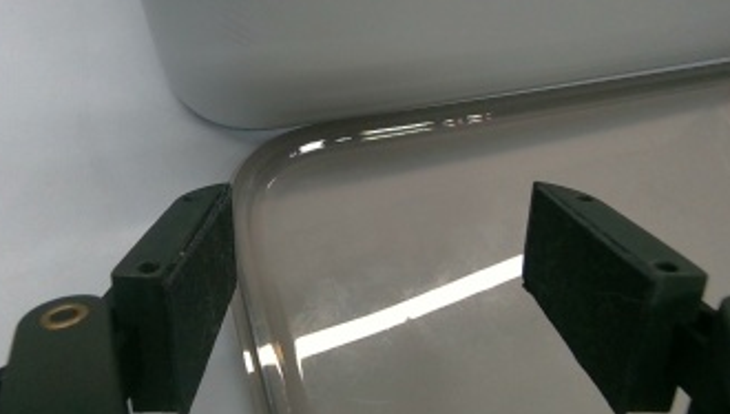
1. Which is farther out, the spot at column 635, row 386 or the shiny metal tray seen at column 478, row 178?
the shiny metal tray seen at column 478, row 178
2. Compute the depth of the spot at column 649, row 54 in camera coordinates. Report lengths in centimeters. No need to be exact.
~20 centimeters
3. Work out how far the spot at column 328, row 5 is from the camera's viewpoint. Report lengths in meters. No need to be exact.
~0.12 meters
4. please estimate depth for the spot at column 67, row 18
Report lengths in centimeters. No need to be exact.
~17 centimeters
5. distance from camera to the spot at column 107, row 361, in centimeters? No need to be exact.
~5 centimeters
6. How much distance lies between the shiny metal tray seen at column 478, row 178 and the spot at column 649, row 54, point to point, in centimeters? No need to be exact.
~10 centimeters
